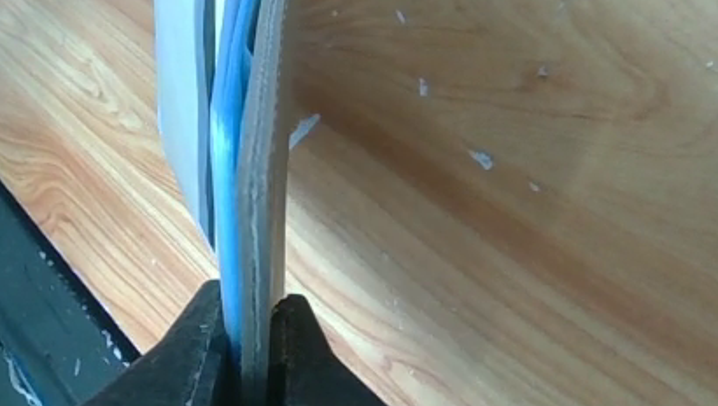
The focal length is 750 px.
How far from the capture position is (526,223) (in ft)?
0.598

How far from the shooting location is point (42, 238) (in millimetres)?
356

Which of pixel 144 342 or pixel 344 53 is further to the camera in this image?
pixel 144 342

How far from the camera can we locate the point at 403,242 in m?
0.206

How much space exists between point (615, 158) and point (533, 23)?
0.123 feet

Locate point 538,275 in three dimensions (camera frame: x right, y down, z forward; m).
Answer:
(0.041, 0.017, 0.180)

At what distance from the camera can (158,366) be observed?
98mm

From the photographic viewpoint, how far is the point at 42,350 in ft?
1.165

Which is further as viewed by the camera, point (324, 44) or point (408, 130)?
point (324, 44)

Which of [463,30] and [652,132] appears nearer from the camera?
[652,132]

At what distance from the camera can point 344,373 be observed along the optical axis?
98 millimetres

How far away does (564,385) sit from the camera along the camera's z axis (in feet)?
0.578

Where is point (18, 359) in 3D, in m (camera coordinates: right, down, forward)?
(-0.175, 0.080, 0.368)

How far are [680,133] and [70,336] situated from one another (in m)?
0.274

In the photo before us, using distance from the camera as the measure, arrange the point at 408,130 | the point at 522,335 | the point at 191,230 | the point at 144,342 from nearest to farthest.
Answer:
the point at 522,335 → the point at 408,130 → the point at 191,230 → the point at 144,342

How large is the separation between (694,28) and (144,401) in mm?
130

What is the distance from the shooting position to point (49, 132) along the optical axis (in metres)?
0.344

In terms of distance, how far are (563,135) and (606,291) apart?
0.036 meters

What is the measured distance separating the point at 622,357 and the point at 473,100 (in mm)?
69

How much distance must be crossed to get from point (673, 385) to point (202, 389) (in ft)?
0.361

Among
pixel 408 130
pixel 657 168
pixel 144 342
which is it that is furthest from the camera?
pixel 144 342

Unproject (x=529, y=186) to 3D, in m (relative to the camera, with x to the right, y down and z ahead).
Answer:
(0.039, -0.004, 0.181)

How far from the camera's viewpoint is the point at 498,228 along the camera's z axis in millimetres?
187
